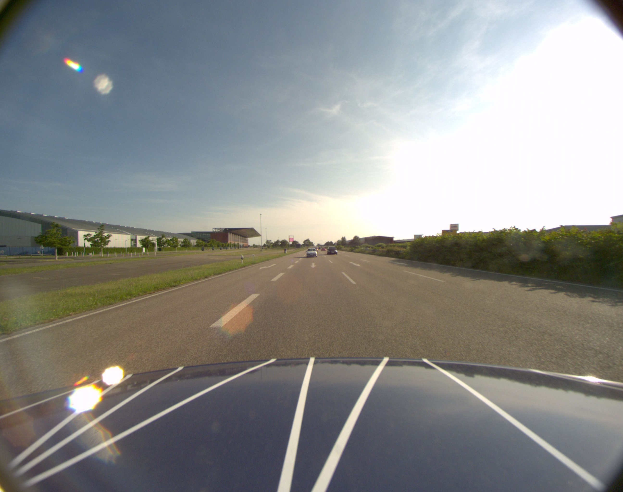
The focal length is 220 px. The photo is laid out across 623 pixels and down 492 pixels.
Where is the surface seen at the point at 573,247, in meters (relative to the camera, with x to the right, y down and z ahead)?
(9.98, -0.05, 8.36)

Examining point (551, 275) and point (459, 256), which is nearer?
point (551, 275)

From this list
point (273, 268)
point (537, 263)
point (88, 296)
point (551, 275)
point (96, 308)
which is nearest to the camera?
point (96, 308)

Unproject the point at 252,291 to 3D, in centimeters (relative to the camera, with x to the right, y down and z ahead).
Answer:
(-232, 168, 850)

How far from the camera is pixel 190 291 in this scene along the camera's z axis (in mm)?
8986

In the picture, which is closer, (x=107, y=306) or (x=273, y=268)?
(x=107, y=306)

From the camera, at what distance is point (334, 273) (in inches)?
526

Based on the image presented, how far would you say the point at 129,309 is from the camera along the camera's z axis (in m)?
6.56

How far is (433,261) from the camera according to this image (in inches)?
686

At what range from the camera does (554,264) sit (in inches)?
361

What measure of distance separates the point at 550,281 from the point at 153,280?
1879 cm

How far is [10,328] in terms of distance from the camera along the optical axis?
465cm

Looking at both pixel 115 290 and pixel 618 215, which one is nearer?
pixel 115 290

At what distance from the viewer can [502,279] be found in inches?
379

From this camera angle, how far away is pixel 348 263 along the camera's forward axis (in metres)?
20.4

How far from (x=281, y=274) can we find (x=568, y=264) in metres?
12.9

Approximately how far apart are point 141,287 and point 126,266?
25674 mm

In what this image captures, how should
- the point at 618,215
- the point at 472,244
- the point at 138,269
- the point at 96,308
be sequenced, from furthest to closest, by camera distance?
1. the point at 618,215
2. the point at 138,269
3. the point at 472,244
4. the point at 96,308

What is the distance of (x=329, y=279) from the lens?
10770 mm

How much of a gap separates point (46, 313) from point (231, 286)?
5427mm

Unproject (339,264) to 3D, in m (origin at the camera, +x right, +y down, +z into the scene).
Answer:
(2.41, 1.43, 19.92)

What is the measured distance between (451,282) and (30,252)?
85.5 meters

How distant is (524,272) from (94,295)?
1832cm
